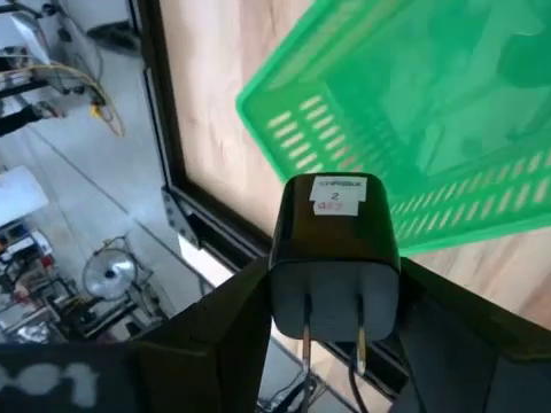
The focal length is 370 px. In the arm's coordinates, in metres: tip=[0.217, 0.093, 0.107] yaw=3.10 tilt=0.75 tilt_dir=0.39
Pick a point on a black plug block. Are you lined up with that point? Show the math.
Black plug block: pixel (332, 234)
Spot straight below the gripper: (335, 275)
Error right in the picture ≈ 0.002 m
Error up in the picture ≈ 0.021 m
Picture right, in the arm's axes = (cos(yaw), sin(yaw)) = (cos(3.10), sin(3.10)) = (-0.999, 0.042)
Picture up, in the arm's axes = (-sin(yaw), cos(yaw)) = (-0.042, -0.999)
Move = error right * picture right + error up * picture up = 0.002 * (-0.999, 0.042) + 0.021 * (-0.042, -0.999) = (-0.003, -0.021) m
Target = tip + move = (0.217, 0.093) + (-0.003, -0.021) = (0.214, 0.072) m
Distance to move = sqrt((-0.003)^2 + (-0.021)^2) = 0.021 m
Lined up (within 0.02 m)? 0.021 >= 0.02, so no
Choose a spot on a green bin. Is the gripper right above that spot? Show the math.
Green bin: pixel (449, 126)
Spot straight below the gripper: (335, 275)
Error right in the picture ≈ -0.017 m (measured in the arm's xy plane; from this camera angle, the point appears right of the landing spot)
Error up in the picture ≈ 0.000 m
Picture right, in the arm's axes = (cos(yaw), sin(yaw)) = (cos(3.10), sin(3.10)) = (-0.999, 0.042)
Picture up, in the arm's axes = (-sin(yaw), cos(yaw)) = (-0.042, -0.999)
Move = error right * picture right + error up * picture up = -0.017 * (-0.999, 0.042) + 0.000 * (-0.042, -0.999) = (0.017, -0.001) m
Target = tip + move = (0.217, 0.093) + (0.017, -0.001) = (0.234, 0.092) m
Distance to move = sqrt(0.017^2 + (-0.001)^2) = 0.017 m
Lined up (within 0.02 m)? 0.017 < 0.02, so yes
